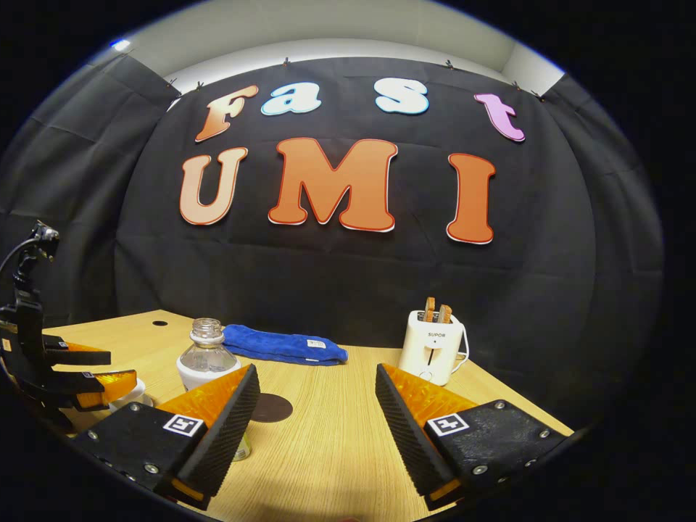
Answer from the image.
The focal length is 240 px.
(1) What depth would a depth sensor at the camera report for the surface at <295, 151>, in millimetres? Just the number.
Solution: 607
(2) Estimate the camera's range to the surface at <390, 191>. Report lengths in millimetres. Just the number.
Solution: 593
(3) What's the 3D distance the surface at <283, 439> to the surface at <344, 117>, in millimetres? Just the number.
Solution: 895
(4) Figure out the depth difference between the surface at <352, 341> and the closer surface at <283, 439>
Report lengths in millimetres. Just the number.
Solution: 398
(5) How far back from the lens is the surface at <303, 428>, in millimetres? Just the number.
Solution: 270
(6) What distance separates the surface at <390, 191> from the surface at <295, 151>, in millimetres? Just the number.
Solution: 305
